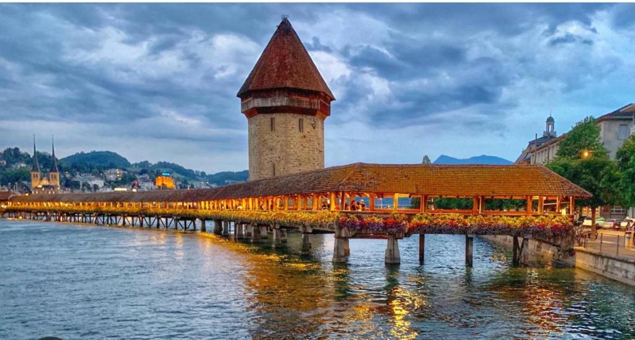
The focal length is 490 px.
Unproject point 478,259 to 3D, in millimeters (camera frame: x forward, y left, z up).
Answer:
(32000, -10405, -5814)

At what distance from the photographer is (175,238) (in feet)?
168

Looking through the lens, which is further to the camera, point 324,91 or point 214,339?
point 324,91

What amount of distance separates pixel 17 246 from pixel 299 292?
34.4 m

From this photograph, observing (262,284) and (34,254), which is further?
(34,254)

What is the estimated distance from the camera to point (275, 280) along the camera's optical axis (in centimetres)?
2380

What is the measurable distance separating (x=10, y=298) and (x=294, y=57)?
4334 cm

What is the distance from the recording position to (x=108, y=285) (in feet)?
75.7

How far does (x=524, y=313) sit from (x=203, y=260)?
20.6m

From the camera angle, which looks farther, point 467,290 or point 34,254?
point 34,254

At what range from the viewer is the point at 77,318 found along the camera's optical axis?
17.1 meters

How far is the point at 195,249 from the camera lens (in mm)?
39031

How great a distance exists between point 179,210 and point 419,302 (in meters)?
51.5

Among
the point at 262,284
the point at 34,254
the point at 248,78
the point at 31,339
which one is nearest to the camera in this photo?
the point at 31,339

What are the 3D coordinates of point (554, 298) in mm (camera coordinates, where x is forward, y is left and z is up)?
(19688, -9411, -5106)

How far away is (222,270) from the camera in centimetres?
2734

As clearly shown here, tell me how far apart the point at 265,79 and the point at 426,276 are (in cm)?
3698

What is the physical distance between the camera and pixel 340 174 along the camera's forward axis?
27.5 m

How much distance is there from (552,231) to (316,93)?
36.8 meters

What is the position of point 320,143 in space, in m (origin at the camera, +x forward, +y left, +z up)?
(59.72, -0.41, 3.22)

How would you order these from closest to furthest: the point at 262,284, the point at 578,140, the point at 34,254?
the point at 262,284 → the point at 34,254 → the point at 578,140

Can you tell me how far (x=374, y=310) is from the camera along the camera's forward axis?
17688 millimetres

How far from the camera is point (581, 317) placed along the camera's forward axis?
1689 cm
